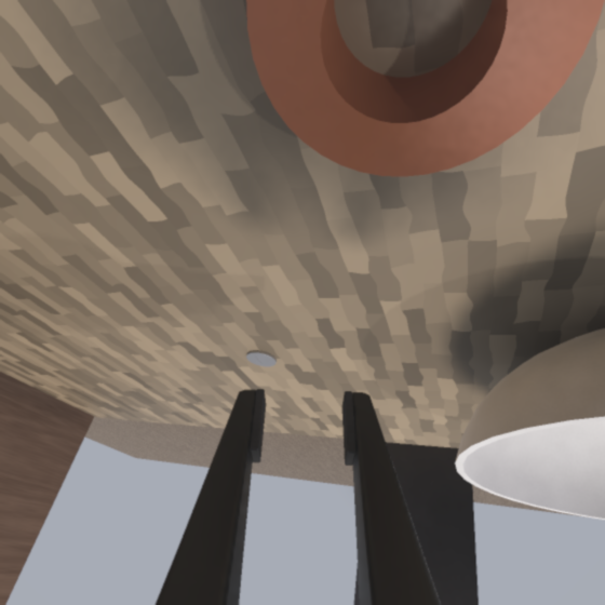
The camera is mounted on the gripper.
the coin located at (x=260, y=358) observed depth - 0.24 meters.
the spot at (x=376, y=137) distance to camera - 0.09 meters.
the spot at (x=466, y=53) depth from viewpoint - 0.09 meters.
